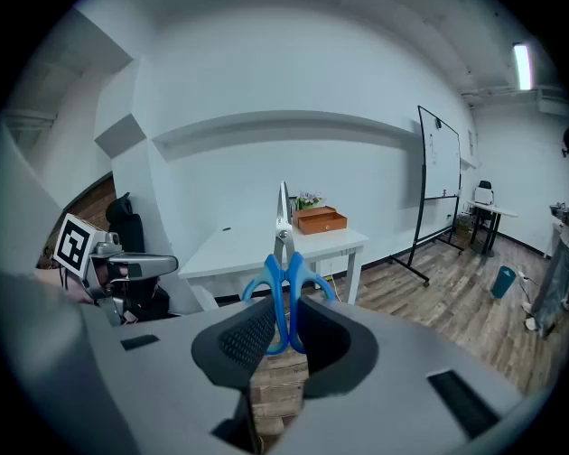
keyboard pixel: Keyboard not visible
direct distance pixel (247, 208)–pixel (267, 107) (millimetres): 744
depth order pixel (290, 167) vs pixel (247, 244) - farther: pixel (290, 167)
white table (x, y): (248, 249)
